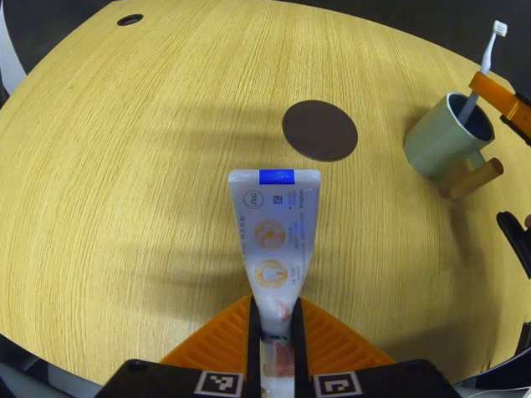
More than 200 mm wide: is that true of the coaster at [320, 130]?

No.

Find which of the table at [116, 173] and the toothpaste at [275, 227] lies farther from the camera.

The table.

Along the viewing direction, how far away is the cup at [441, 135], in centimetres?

26.7 cm.

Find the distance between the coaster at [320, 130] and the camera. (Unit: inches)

12.9 in.

